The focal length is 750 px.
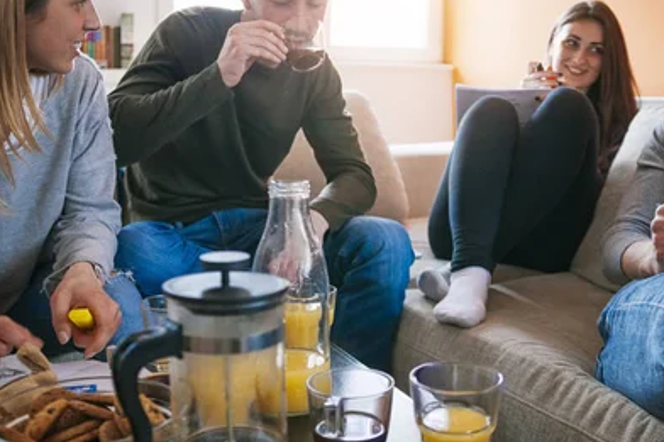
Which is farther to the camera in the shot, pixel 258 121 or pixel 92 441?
pixel 258 121

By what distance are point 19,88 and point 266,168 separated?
80cm

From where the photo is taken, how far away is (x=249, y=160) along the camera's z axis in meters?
1.91

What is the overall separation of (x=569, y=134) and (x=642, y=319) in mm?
634

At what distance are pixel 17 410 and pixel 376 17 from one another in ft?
13.1

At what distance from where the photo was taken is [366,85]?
4409 mm

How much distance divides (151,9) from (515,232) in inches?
111

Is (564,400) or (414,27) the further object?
(414,27)

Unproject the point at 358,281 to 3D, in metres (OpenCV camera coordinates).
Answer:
(0.06, 0.13, 1.63)

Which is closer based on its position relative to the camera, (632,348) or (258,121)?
(632,348)

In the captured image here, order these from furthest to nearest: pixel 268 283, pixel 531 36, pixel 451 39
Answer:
pixel 451 39 > pixel 531 36 > pixel 268 283

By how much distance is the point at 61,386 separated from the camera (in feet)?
2.84

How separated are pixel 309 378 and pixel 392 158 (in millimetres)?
1612

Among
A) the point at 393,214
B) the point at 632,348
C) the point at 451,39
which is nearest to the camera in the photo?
the point at 632,348

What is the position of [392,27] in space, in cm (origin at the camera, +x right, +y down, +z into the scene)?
(37, -117, 451)

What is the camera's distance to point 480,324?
4.94ft

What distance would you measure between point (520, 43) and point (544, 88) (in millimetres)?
2031

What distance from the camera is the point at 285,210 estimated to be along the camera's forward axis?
3.33 feet

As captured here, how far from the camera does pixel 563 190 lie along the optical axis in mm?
1744

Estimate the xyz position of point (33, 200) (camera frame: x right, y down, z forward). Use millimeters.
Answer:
(-532, -37, 1353)

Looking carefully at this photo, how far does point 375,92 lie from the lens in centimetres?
442

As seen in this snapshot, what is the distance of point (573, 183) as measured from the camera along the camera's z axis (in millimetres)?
1850

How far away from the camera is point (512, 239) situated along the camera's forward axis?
177 cm
